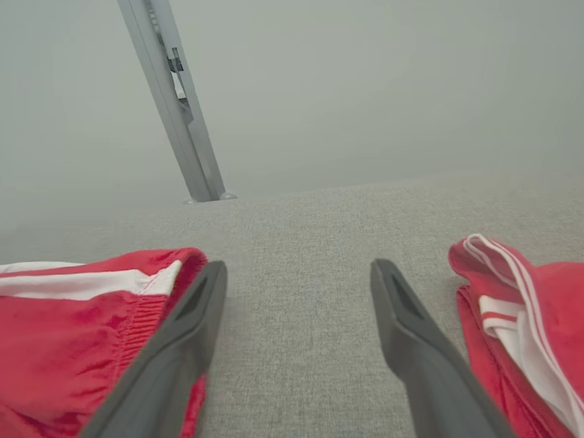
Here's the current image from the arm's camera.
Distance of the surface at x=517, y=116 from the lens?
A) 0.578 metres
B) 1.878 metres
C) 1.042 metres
A
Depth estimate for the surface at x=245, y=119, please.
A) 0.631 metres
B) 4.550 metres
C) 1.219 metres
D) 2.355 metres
A
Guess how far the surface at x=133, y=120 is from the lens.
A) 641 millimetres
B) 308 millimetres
A
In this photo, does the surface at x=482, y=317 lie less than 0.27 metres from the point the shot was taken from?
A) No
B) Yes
B
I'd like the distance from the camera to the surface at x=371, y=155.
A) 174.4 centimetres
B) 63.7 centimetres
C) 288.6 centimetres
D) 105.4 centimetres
B
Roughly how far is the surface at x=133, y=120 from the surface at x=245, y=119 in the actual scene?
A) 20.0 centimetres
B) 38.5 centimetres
A
